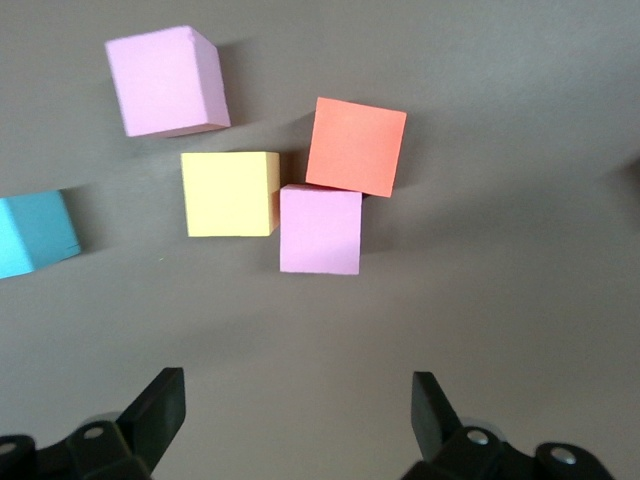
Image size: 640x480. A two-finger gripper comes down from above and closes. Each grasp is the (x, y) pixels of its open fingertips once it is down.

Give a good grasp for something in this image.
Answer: [[279, 180], [390, 200]]

